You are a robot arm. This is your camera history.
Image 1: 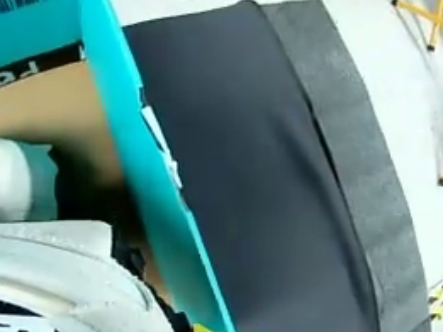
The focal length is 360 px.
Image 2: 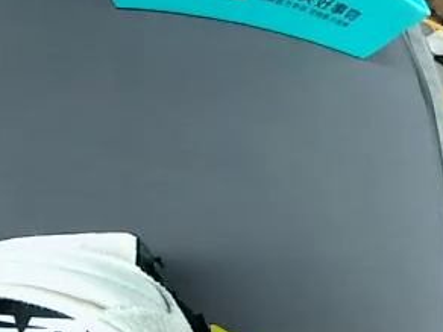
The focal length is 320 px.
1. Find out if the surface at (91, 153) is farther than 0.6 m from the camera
no
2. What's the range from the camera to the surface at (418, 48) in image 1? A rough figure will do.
approx. 1.57 m
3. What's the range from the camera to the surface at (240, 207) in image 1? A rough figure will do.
approx. 0.32 m
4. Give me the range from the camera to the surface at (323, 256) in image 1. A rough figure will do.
approx. 0.34 m
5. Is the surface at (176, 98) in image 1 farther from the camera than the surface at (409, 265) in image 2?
no
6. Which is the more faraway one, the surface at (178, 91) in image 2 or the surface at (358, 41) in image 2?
the surface at (358, 41) in image 2
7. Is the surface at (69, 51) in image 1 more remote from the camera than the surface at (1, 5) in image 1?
yes
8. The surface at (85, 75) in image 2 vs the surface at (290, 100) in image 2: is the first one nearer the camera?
yes
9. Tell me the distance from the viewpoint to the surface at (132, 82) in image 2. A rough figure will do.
approx. 0.33 m
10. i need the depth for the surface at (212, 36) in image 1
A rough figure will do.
approx. 0.35 m
